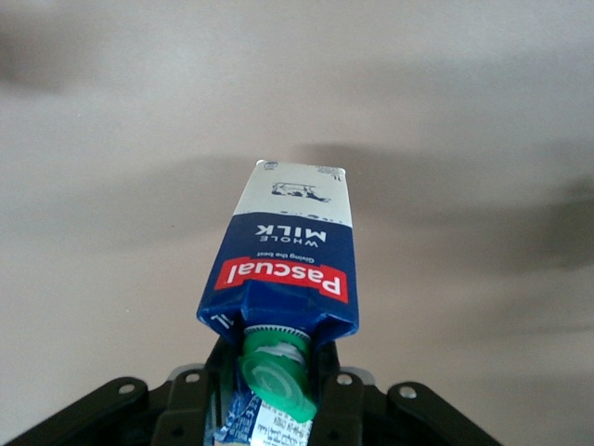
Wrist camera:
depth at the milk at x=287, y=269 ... 155 mm
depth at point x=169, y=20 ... 363 mm
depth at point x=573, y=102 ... 396 mm
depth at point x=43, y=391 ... 569 mm
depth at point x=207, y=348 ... 535 mm
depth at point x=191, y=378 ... 121 mm
